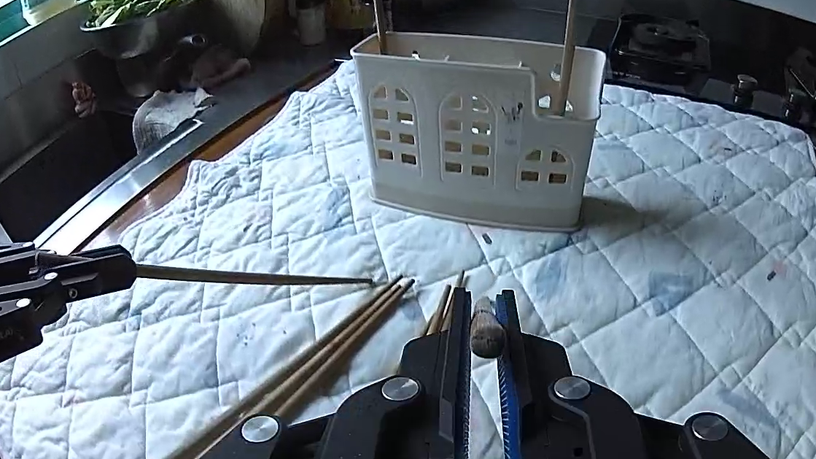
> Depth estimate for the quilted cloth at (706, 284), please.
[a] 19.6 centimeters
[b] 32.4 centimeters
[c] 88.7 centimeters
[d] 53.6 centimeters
b
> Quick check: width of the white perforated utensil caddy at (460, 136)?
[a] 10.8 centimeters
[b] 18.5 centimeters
b
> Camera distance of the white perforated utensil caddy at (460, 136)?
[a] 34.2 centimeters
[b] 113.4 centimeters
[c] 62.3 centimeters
a
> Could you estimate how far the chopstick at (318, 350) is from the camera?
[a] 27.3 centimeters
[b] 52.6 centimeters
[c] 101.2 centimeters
a
